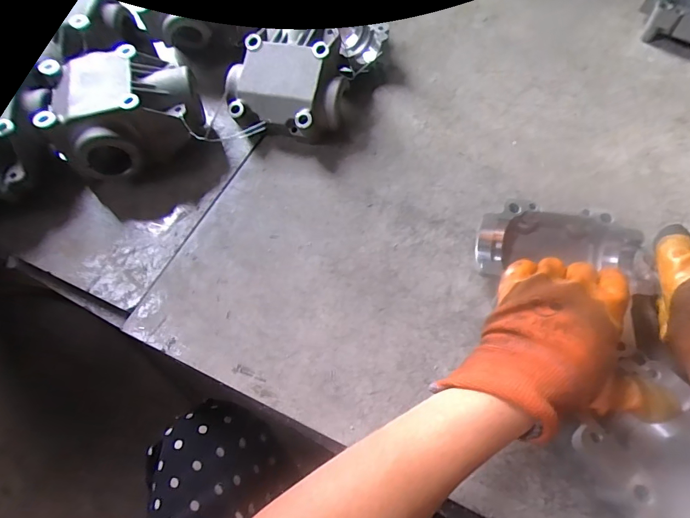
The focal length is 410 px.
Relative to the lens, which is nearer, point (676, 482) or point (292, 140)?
point (676, 482)

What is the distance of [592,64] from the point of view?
0.525 metres

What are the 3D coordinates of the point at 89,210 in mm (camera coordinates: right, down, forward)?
(-298, -56, 472)

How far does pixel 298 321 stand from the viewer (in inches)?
14.73

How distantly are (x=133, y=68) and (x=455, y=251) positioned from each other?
1.314 ft

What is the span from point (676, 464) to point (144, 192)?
56.4cm

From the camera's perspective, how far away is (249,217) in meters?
0.430

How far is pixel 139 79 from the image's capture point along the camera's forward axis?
17.66 inches

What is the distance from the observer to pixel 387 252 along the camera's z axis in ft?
1.321

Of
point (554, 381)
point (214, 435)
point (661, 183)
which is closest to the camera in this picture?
point (554, 381)

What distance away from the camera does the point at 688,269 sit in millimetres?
297

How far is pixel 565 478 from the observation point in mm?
305

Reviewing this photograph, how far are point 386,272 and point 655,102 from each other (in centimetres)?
40.1

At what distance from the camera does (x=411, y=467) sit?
23.0 centimetres

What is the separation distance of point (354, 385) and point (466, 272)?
15.2cm

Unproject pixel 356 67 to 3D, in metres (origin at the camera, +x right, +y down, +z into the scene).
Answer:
(0.014, -0.230, 0.489)

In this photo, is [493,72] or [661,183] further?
[493,72]

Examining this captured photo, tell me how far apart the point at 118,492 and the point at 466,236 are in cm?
73.9

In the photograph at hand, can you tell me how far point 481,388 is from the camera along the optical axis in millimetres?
257

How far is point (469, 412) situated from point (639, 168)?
0.363 metres

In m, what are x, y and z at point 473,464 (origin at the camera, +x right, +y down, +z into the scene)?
(0.076, 0.121, 0.239)

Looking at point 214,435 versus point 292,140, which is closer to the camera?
point 214,435

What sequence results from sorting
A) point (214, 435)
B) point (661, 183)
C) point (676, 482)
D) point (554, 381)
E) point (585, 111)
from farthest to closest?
point (585, 111) > point (661, 183) > point (214, 435) > point (676, 482) > point (554, 381)
